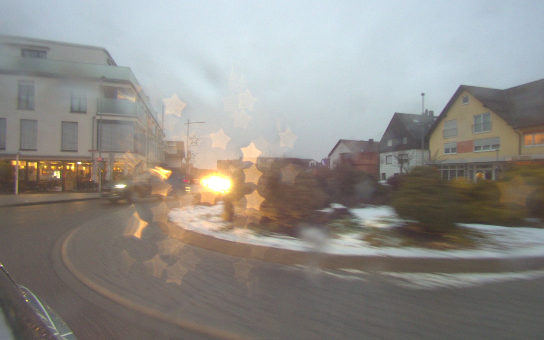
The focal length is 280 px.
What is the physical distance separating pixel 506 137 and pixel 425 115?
2240cm

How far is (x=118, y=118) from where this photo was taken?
2443 centimetres

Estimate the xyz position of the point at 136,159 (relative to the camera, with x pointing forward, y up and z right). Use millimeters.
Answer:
(24692, 840, -11461)

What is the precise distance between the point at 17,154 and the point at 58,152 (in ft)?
9.37

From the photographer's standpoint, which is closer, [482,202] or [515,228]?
[515,228]

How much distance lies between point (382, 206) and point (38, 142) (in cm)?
2654

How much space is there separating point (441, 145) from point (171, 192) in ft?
118

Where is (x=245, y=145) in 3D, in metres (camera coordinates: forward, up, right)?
(6.78, 0.55, -0.53)

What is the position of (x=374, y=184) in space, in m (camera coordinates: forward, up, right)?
(8.99, -0.47, 3.39)

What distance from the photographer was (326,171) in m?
9.48

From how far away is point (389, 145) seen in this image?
162ft

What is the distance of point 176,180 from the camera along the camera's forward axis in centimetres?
1628

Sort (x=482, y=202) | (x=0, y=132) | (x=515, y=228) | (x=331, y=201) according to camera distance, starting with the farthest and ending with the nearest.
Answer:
(x=0, y=132) > (x=331, y=201) > (x=482, y=202) > (x=515, y=228)

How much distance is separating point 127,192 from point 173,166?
191ft

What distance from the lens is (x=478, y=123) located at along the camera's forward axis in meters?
32.9

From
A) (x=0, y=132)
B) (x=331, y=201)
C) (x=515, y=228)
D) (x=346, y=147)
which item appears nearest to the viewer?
(x=515, y=228)

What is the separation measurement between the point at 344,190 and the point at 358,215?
196 centimetres

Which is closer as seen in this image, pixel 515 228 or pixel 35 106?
pixel 515 228

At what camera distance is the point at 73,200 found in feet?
52.4

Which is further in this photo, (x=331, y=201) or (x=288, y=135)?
(x=331, y=201)

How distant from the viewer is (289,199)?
6224mm

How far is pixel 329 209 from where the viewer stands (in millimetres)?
8145

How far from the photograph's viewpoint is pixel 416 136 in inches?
1730
